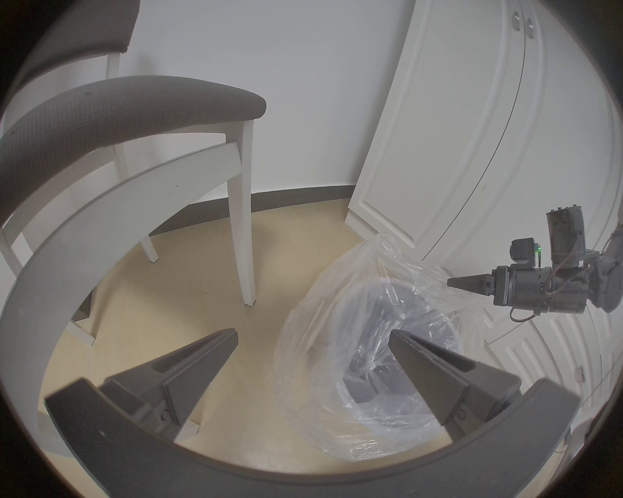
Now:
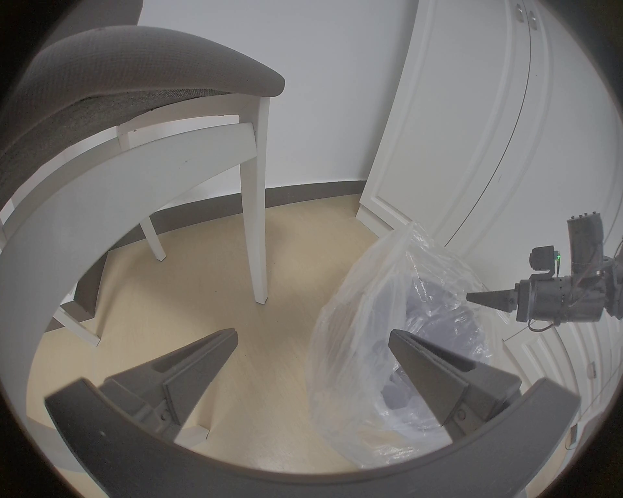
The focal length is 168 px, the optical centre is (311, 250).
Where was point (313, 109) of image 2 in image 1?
[304, 116]
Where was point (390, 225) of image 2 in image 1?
[377, 230]
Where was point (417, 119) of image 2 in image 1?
[404, 127]
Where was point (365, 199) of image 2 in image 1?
[354, 205]
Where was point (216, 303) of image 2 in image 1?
[206, 305]
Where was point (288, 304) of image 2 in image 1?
[275, 306]
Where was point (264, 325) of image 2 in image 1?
[252, 326]
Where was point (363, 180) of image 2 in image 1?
[352, 185]
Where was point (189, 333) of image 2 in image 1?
[181, 334]
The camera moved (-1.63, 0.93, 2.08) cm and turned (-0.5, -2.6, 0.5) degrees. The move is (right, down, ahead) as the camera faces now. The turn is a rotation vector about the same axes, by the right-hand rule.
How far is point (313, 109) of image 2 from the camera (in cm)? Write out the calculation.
Match in image 1: (304, 116)
Lens distortion: too large to triangulate
Estimated depth ≈ 52.7 cm
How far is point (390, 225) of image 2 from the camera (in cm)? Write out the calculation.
Match in image 1: (377, 230)
Lens distortion: small
Without the rotation = (377, 230) rotated by (0.5, 2.6, -0.5) degrees = (386, 227)
Shift in x = 386 - 390 = -4 px, too small to triangulate
Estimated depth ≈ 64.5 cm
